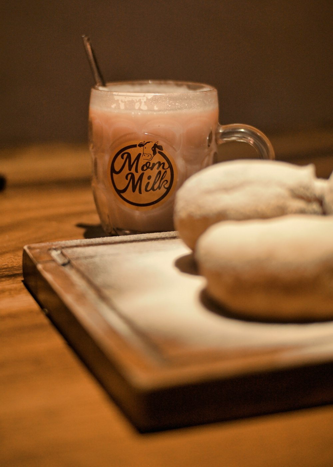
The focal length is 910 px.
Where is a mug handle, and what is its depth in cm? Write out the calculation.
Position in the image: (246, 138)
Opposite edges: (217, 126), (273, 149)
Size in the image = sqrt((273 - 217)^2 + (149 - 126)^2) = 61 px
Physical size ≈ 4.0 cm
Depth = focal length * physical size / size in the image = 910 * 4.0 / 61 = 59.7 cm
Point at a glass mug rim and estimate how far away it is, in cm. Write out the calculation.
Position in the image: (156, 82)
Opposite edges: (91, 87), (215, 87)
Size in the image = 215 - 91 = 124 px
Physical size ≈ 8.4 cm
Depth = focal length * physical size / size in the image = 910 * 8.4 / 124 = 61.6 cm
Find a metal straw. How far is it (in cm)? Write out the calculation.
Position in the image: (93, 62)
Opposite edges: (84, 35), (101, 85)
Size in the image = sqrt((101 - 84)^2 + (85 - 35)^2) = 53 px
Physical size ≈ 3.7 cm
Depth = focal length * physical size / size in the image = 910 * 3.7 / 53 = 63.5 cm
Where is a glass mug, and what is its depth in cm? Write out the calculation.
Position in the image: (153, 148)
Opposite edges: (96, 204), (216, 90)
Size in the image = sqrt((216 - 96)^2 + (204 - 90)^2) = 166 px
Physical size ≈ 10.4 cm
Depth = focal length * physical size / size in the image = 910 * 10.4 / 166 = 57.0 cm
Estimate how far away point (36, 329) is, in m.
0.472
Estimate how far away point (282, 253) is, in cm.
43.0
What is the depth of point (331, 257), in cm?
42.8
